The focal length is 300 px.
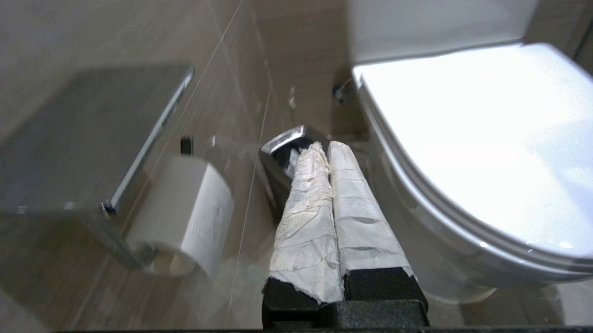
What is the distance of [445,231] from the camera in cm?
42.0

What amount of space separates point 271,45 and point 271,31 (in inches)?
1.73

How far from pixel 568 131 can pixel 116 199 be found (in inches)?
23.50

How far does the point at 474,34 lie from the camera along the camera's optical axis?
0.67 m

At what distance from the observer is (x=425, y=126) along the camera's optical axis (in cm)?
50.5

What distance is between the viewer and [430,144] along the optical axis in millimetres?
471

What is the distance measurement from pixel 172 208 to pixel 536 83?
0.65 metres

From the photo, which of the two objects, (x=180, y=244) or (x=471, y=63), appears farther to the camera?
(x=471, y=63)

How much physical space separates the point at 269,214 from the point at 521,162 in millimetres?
587

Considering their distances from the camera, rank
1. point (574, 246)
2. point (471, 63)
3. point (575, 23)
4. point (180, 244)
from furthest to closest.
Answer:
point (575, 23) → point (471, 63) → point (574, 246) → point (180, 244)

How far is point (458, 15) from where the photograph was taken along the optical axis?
25.38 inches

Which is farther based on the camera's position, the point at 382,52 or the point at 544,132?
the point at 382,52

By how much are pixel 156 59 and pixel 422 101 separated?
449 millimetres

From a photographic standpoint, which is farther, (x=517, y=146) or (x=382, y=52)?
(x=382, y=52)

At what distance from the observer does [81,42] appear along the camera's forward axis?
274 millimetres

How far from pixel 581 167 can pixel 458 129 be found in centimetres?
16.1

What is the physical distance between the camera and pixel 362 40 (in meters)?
0.70

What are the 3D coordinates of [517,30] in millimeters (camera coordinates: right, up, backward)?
(497, 316, -660)

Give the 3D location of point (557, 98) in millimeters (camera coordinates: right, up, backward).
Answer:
(453, 127, -511)

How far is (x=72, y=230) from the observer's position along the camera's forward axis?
0.24m

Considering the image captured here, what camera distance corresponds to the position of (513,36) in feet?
2.19

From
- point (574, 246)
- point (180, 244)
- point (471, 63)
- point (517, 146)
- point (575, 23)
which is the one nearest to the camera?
point (180, 244)

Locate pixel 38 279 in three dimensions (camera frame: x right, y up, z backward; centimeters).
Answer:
(-18.1, -7.6, -21.2)
